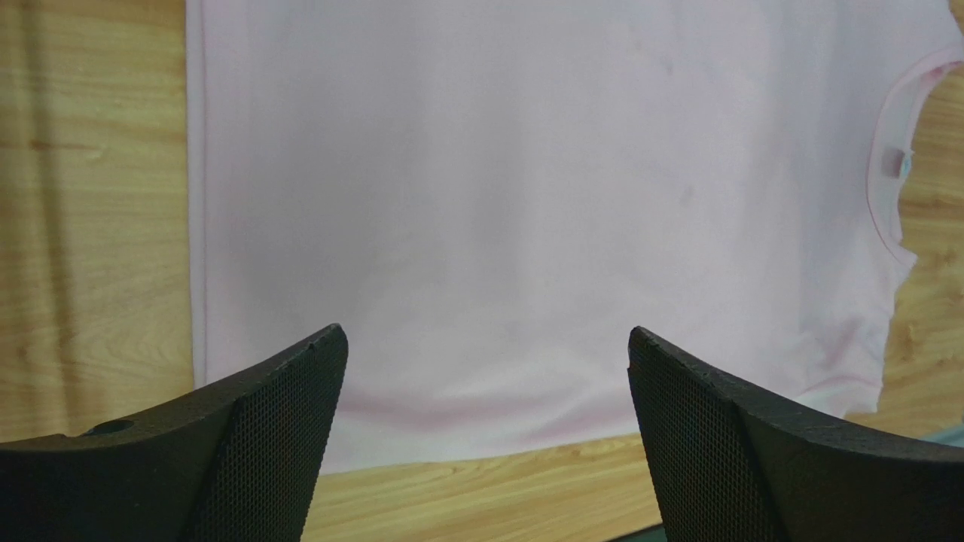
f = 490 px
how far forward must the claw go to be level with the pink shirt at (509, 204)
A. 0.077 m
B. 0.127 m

B

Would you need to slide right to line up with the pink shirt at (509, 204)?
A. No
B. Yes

B

